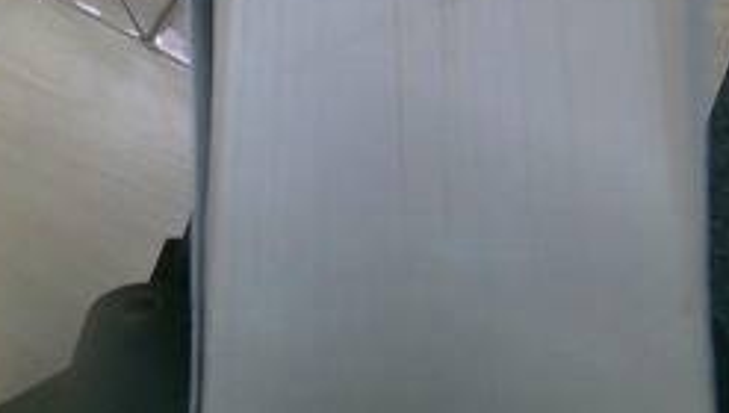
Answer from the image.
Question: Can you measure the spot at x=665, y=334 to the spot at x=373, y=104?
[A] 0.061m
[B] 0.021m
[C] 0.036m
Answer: C

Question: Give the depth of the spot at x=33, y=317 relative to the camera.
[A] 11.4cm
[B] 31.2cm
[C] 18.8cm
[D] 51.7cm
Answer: B

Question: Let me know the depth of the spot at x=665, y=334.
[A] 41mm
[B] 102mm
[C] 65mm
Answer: C

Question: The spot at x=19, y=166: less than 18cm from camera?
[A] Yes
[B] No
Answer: B

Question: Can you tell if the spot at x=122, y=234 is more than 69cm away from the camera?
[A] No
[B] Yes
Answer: A

